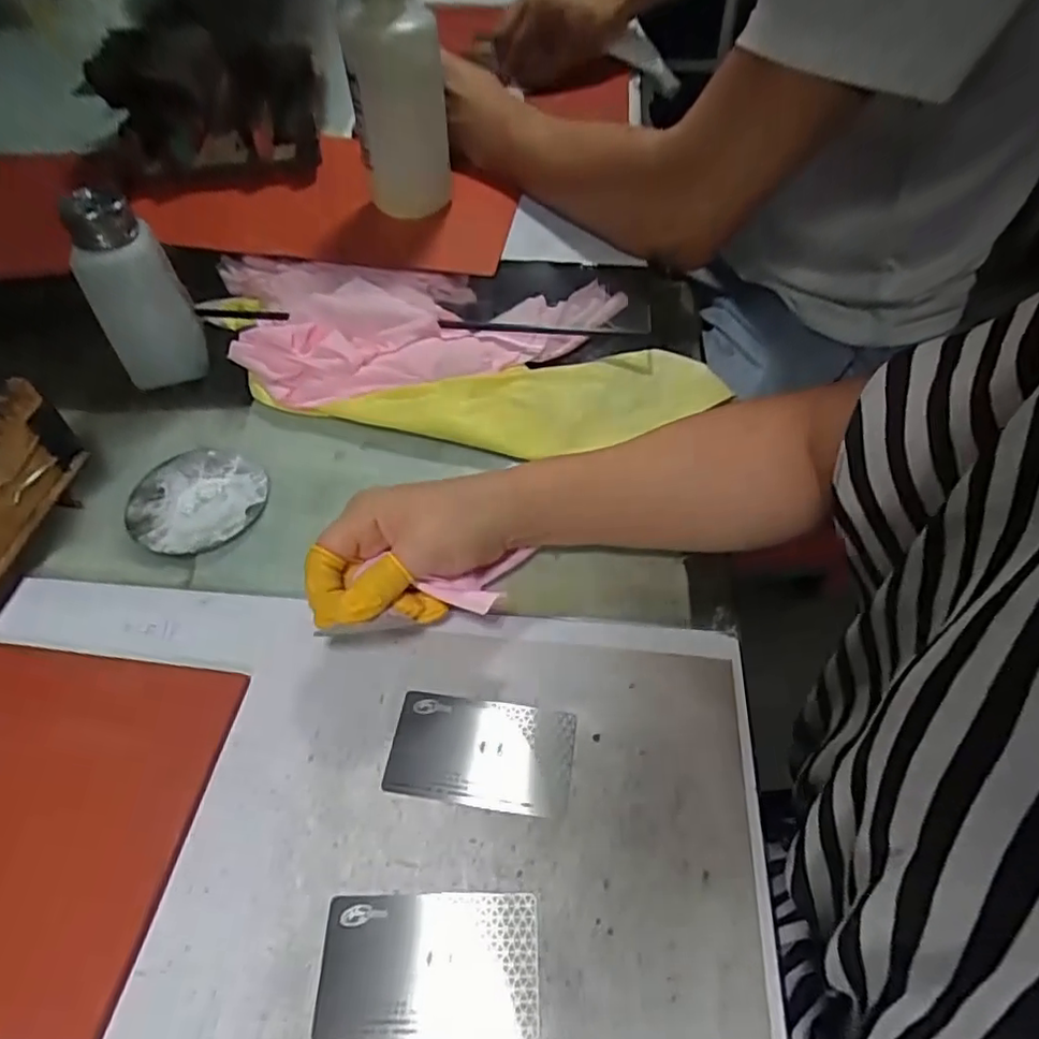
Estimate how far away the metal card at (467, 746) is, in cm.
31.9
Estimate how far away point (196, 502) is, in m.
0.414
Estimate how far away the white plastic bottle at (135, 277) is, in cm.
44.7
